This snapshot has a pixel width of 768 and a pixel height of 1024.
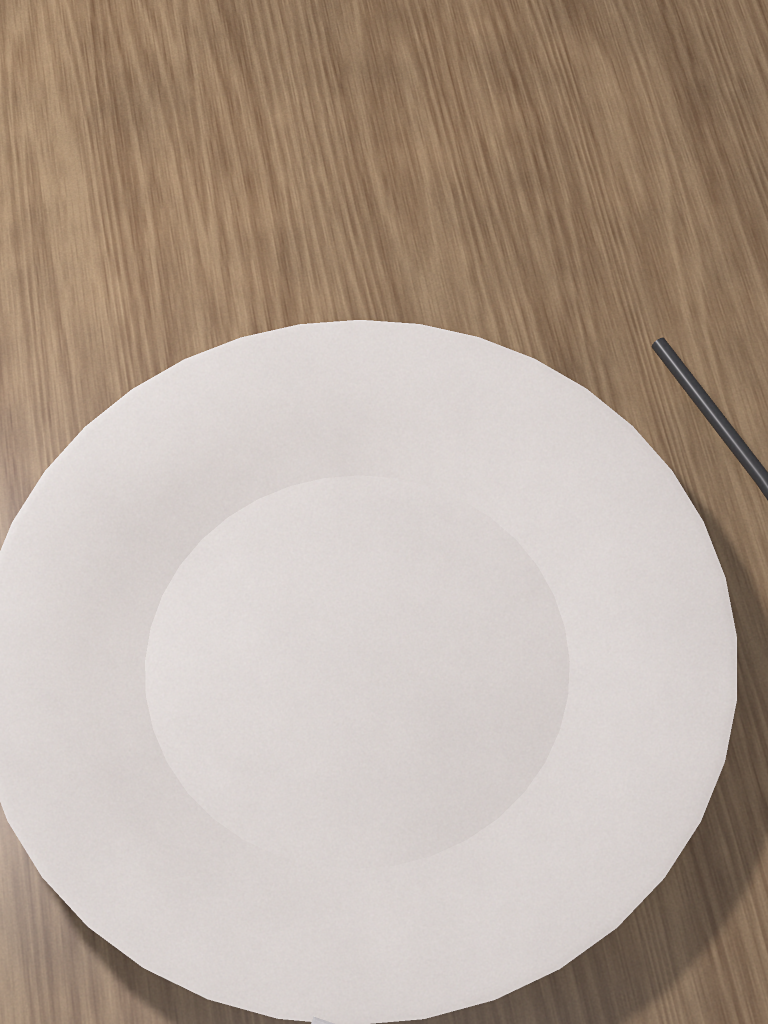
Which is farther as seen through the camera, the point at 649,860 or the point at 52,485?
the point at 52,485

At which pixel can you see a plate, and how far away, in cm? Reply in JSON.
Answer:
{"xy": [359, 672], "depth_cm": 58.1}

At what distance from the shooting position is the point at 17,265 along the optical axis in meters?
0.66

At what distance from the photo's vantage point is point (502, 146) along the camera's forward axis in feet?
2.25

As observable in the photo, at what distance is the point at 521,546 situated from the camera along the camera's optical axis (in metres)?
0.60

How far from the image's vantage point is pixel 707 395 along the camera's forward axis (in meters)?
0.63

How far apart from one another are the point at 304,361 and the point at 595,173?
146 mm

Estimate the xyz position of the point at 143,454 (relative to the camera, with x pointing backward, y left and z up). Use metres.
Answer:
(-0.606, 0.082, 0.020)

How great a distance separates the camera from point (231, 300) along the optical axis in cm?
65.5

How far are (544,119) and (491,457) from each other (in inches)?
6.24

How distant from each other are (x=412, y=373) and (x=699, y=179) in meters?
0.15

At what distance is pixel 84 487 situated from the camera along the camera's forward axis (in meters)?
0.60

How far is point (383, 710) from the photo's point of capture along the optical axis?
57.5 centimetres

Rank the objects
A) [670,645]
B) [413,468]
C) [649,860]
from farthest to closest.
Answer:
[413,468]
[670,645]
[649,860]

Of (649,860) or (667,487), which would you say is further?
(667,487)

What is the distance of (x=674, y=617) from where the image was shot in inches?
22.64

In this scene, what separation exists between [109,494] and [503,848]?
177 mm

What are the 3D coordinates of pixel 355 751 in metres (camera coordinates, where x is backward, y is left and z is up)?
(-0.569, 0.009, -0.076)
